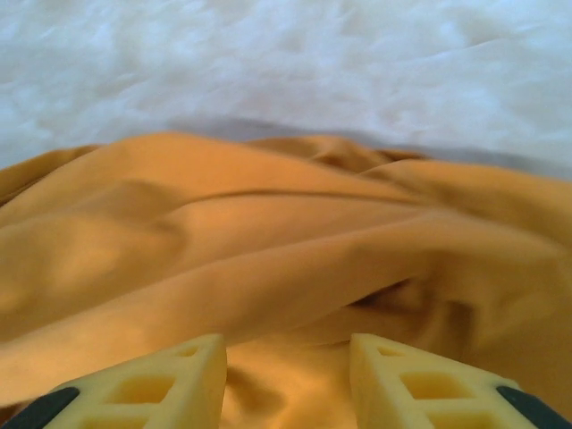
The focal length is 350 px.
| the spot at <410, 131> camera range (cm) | 22.7 |
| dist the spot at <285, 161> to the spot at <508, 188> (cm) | 9.8 |
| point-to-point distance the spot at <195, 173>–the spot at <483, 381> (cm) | 14.9 |
